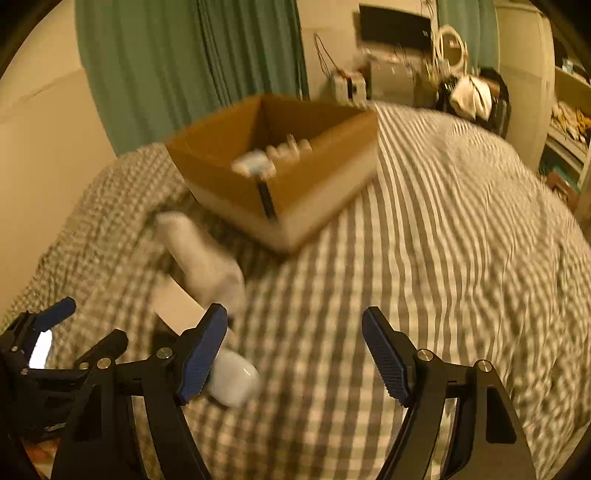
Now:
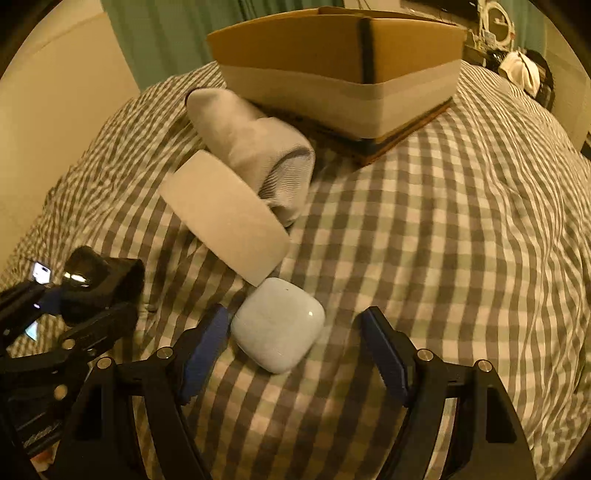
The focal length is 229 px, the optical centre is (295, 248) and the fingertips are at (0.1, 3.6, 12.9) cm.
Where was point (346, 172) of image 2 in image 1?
[271, 269]
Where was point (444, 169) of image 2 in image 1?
[346, 262]
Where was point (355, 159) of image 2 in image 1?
[278, 258]
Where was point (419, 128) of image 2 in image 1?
[334, 218]
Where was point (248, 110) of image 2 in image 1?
[198, 238]
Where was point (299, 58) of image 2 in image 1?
[228, 194]
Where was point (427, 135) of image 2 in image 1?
[339, 226]
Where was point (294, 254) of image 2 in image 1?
[238, 335]
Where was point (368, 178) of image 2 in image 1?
[285, 277]
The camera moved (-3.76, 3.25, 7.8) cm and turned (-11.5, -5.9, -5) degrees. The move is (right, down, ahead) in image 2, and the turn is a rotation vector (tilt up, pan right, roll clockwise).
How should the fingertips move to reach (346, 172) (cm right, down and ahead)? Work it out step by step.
Same point in image 1: (271, 269)
Lens distortion: too large to triangulate
Depth ≈ 16.0 cm
Right of the camera ≈ 3.8 cm
Down from the camera ≈ -5.6 cm
From the fingertips = (right, down, depth) - fingertips = (3.8, -5.6, 16.0) - (0.1, 3.6, 12.9) = (3.7, -9.2, 3.1) cm
Between the fingers? no
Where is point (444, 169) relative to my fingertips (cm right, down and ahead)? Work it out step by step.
Same point in image 1: (346, 262)
Lens distortion: too large to triangulate
Depth ≈ 13.7 cm
Right of the camera ≈ 11.1 cm
Down from the camera ≈ -5.9 cm
From the fingertips = (right, down, depth) - fingertips = (11.1, -5.9, 13.7) - (0.1, 3.6, 12.9) = (11.0, -9.5, 0.8) cm
Between the fingers? no
